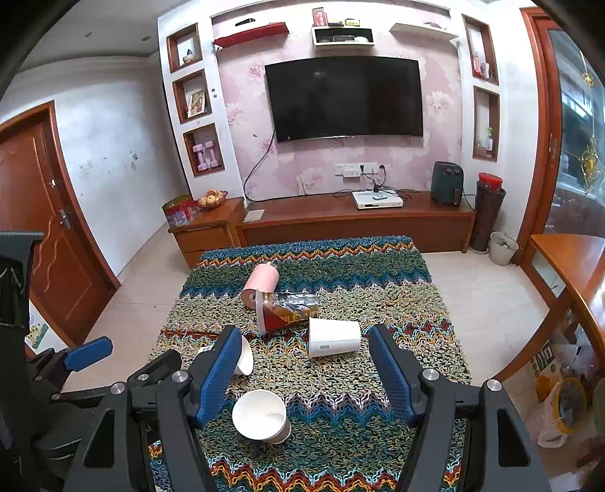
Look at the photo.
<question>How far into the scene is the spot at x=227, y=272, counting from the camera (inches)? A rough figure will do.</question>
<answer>25 in.</answer>
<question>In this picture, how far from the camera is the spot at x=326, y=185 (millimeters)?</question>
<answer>1721 mm.</answer>
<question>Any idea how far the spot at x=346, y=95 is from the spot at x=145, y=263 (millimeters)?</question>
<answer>2396 mm.</answer>
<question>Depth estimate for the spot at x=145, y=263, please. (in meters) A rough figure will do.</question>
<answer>2.04 m.</answer>
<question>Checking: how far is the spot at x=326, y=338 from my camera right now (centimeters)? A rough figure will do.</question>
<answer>36 cm.</answer>
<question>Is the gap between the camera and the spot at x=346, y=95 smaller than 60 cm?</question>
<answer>No.</answer>
